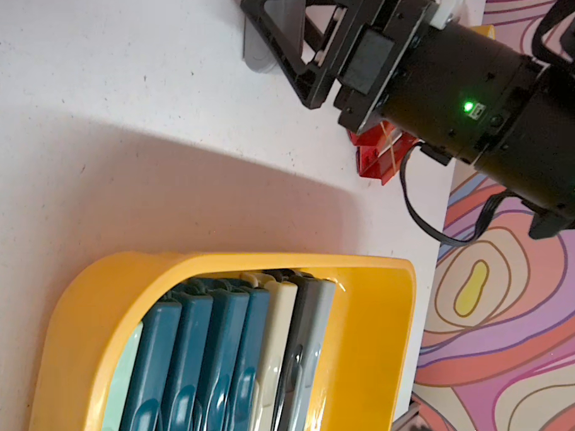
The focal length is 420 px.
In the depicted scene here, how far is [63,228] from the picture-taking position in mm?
187

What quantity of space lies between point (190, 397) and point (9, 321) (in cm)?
10.8

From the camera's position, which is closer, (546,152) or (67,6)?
(67,6)

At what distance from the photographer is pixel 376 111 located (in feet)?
0.814

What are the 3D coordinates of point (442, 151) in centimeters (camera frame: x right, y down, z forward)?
(8.1, -3.3, 25.7)

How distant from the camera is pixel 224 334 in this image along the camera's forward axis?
9.76 inches

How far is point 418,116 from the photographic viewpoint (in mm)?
244

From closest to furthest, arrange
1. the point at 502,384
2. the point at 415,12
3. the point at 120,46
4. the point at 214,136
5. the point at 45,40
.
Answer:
the point at 45,40
the point at 120,46
the point at 415,12
the point at 214,136
the point at 502,384

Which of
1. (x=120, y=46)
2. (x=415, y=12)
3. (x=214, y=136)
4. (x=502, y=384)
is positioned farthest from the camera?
(x=502, y=384)

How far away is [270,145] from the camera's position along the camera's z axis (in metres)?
0.319

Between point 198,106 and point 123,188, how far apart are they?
70 mm

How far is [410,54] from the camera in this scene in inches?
9.31

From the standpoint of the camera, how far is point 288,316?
30.6cm

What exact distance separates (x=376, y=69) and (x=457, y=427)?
72.0 cm

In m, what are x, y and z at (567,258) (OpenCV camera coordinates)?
(0.397, 0.060, 0.729)

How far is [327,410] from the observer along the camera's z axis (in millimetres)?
448

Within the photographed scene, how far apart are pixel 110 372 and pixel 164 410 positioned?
97 mm

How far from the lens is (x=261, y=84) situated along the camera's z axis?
300 millimetres

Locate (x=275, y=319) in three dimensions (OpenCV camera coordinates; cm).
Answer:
(-1.1, 6.6, 29.5)

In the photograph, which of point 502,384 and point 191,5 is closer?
point 191,5

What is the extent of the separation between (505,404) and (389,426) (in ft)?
1.362

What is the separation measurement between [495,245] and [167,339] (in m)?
0.685

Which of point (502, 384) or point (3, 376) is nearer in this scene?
point (3, 376)
